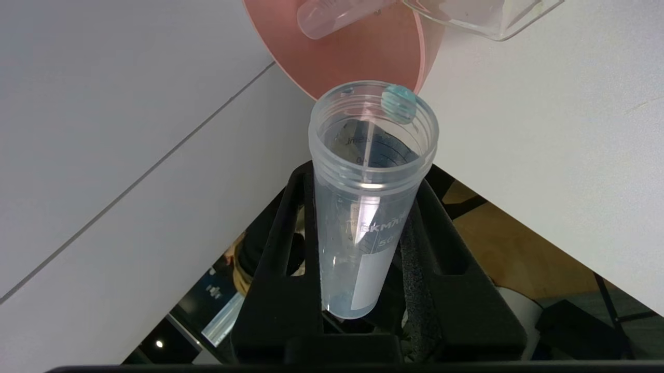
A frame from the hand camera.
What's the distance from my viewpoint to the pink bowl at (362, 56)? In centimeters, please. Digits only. 27.3
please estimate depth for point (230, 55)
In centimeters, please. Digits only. 36.1
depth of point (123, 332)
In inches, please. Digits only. 19.7
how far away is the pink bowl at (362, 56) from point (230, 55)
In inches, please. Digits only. 6.5
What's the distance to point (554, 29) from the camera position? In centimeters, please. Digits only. 20.0
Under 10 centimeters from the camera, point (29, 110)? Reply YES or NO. NO
